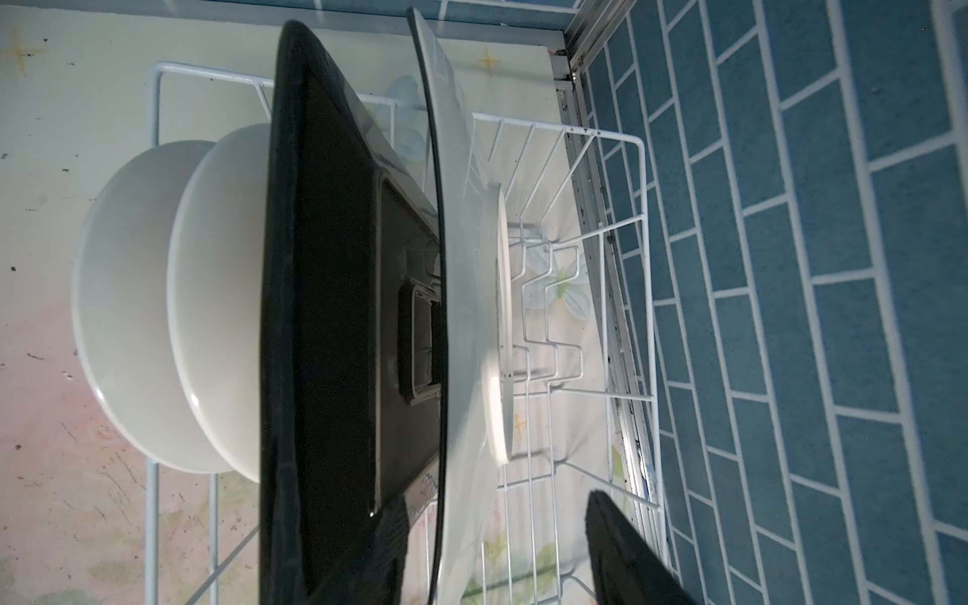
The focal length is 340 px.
Q: On the screen, which way vertically is the plate at <119, 316> from the dish rack at <637, 450>? Up or down?
A: Up.
Q: versus the plate at <119, 316>, is the dish rack at <637, 450> farther or closer in camera depth?
A: Farther.
Q: Is the dish rack at <637, 450> to the right of the parallel jaws? (yes/no)
A: Yes.
Q: In the photo, does the plate at <119, 316> sit to the right or to the left of the fingertips?
A: Left.
